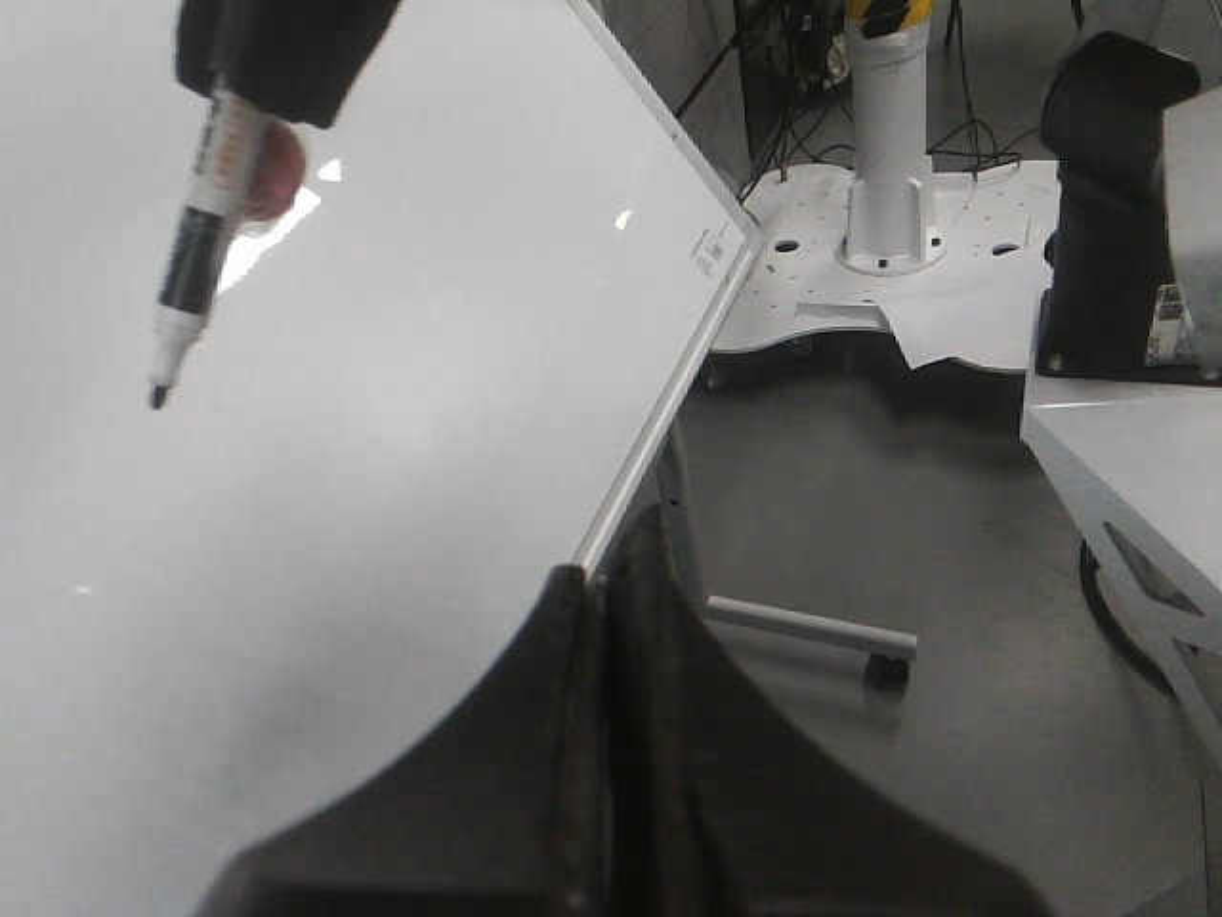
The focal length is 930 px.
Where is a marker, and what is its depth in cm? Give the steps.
Location: (235, 125)
Opposite edges: (176, 241), (224, 255)
Apparent size = sqrt((224 - 176)**2 + (255 - 241)**2) = 50 px
Physical size ~ 1.4 cm
Distance from the camera = focal length * physical size / apparent size = 930 * 1.4 / 50 = 26.0 cm
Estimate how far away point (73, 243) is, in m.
0.416
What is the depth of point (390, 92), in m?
0.548
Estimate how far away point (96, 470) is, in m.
0.398
